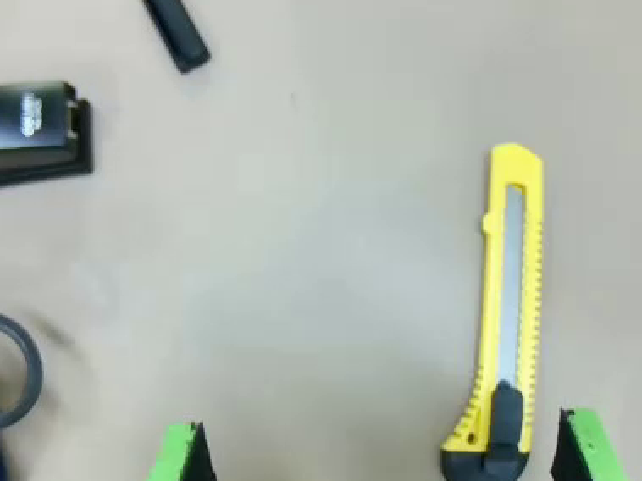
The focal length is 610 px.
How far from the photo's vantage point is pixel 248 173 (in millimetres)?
253

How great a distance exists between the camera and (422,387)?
24.5 centimetres

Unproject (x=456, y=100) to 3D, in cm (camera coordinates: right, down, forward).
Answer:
(6.0, -6.3, 26.5)

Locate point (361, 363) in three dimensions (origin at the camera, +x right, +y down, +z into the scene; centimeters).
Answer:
(1.6, 4.9, 24.4)

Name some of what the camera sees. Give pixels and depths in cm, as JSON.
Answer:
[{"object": "tan table", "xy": [314, 195], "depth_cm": 25.4}, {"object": "slim yellow utility knife", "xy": [507, 304], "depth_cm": 24.8}]

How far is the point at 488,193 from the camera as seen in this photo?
0.856ft

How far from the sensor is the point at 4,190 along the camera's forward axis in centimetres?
24.3

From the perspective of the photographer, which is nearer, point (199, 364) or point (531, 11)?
point (199, 364)

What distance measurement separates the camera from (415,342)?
0.247 meters

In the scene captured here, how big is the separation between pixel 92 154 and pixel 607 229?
0.756ft

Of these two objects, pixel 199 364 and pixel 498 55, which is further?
pixel 498 55

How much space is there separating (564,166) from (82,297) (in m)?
0.218

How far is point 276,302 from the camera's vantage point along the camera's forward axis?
0.806 ft

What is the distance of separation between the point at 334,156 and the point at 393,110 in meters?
0.034

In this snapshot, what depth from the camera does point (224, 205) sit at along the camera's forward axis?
0.820ft

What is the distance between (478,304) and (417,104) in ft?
0.296

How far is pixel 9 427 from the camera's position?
0.228 metres
